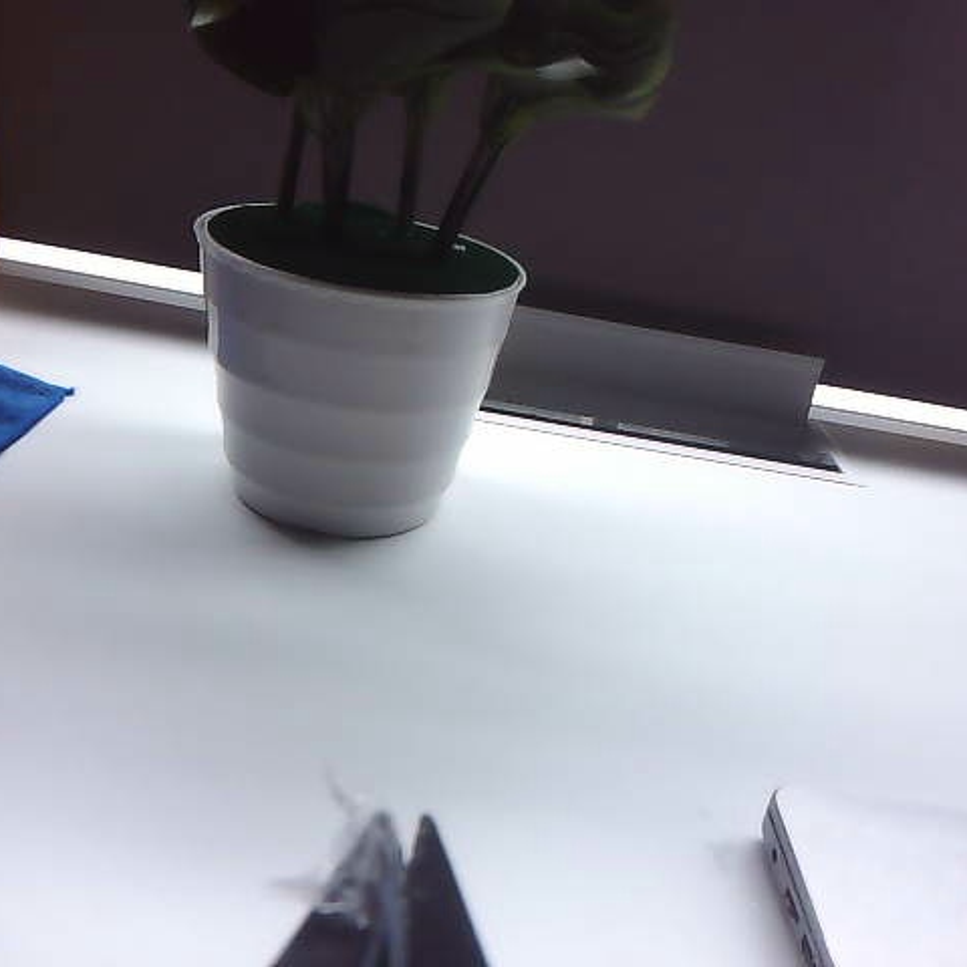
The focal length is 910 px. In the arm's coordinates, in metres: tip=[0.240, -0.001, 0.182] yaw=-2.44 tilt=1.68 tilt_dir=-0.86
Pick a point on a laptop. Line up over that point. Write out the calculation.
Laptop: pixel (955, 887)
Spot straight below the gripper: below the image
Offset right in the image: about 0.180 m
Offset up in the image: about 0.149 m
Image right, in the arm's axes = (cos(yaw), sin(yaw)) = (cos(-2.44), sin(-2.44)) = (-0.764, -0.645)
Image up, in the arm's axes = (-sin(yaw), cos(yaw)) = (0.645, -0.764)
Move = offset right * image right + offset up * image up = 0.180 * (-0.764, -0.645) + 0.149 * (0.645, -0.764) = (-0.041, -0.230) m
Goal = tip + move = (0.240, -0.001) + (-0.041, -0.230) = (0.199, -0.231) m
Distance to move = sqrt((-0.041)^2 + (-0.230)^2) = 0.234 m
Already lined up (within 0.02 m)? 0.234 >= 0.02, so no
